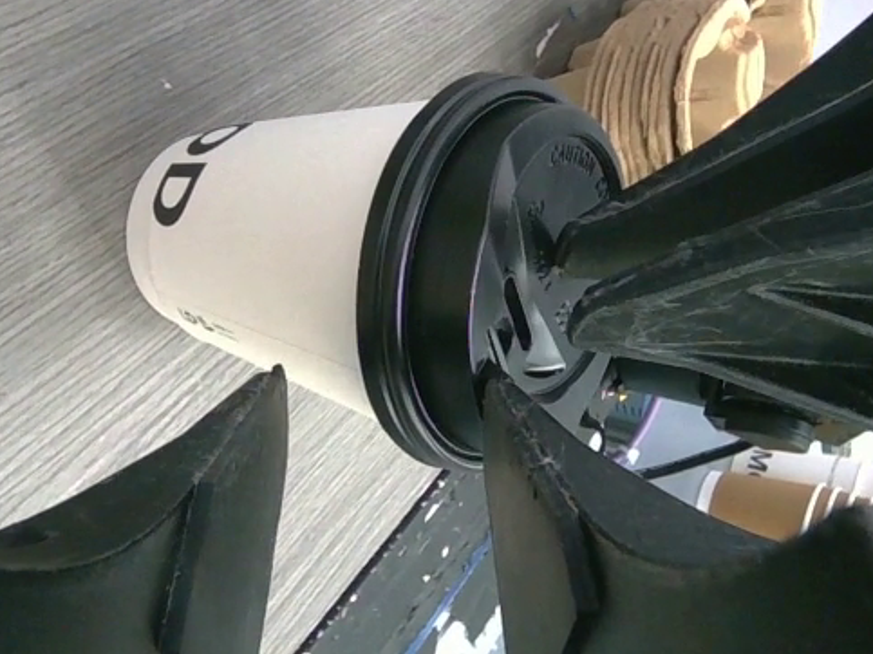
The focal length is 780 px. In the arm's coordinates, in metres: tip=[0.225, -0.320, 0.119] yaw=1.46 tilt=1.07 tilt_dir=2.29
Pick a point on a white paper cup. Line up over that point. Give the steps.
White paper cup: pixel (311, 221)
Spot straight below the gripper: (380, 390)
Error right in the picture ≈ 0.003 m
Error up in the picture ≈ 0.031 m
Picture right, in the arm's axes = (cos(yaw), sin(yaw)) = (cos(1.46), sin(1.46)) = (0.111, 0.994)
Picture up, in the arm's axes = (-sin(yaw), cos(yaw)) = (-0.994, 0.111)
Move = error right * picture right + error up * picture up = 0.003 * (0.111, 0.994) + 0.031 * (-0.994, 0.111) = (-0.030, 0.006) m
Goal = tip + move = (0.225, -0.320) + (-0.030, 0.006) = (0.195, -0.314) m
Distance to move = sqrt((-0.030)^2 + 0.006^2) = 0.031 m
Lined up before moving (within 0.02 m)? 0.031 >= 0.02, so no
